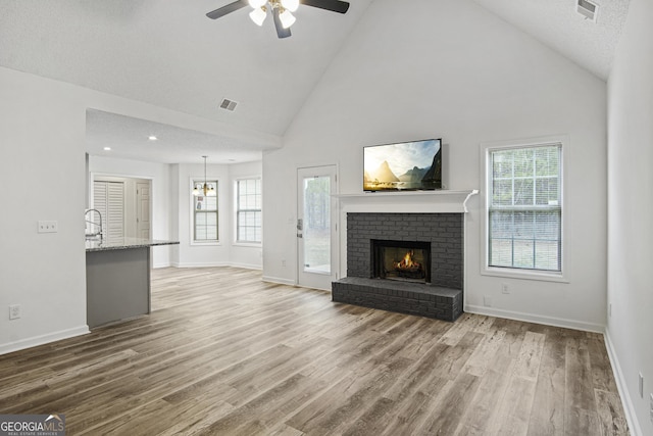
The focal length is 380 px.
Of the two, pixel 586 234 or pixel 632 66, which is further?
pixel 586 234

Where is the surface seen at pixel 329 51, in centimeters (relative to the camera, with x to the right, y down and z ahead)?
(4, -252, 571)

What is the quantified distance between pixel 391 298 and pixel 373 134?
7.77 ft

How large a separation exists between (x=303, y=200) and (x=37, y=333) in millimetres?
3916

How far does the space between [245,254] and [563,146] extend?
6.65 metres

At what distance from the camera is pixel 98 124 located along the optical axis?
188 inches

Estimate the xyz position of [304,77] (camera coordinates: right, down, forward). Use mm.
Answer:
(-339, -2174, 5812)

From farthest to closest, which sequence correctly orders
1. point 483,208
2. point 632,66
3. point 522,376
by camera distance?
point 483,208, point 522,376, point 632,66

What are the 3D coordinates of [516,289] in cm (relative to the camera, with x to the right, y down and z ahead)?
(225, 84, 445)

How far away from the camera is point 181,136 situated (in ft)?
18.2

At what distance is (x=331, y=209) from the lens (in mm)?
6055

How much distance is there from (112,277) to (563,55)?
5645 mm

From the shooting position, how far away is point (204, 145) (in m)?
6.32

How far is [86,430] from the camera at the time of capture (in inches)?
87.2

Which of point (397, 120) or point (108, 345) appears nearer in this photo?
point (108, 345)

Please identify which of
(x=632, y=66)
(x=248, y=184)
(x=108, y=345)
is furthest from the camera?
(x=248, y=184)

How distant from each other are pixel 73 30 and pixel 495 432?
15.2 ft

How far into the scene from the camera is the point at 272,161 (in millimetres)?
6738

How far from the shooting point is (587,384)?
282 cm

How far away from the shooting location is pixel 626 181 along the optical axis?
2564mm

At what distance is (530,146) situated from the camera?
4.36m

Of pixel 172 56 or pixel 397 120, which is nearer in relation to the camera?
pixel 172 56

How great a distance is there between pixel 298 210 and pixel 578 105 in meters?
4.13
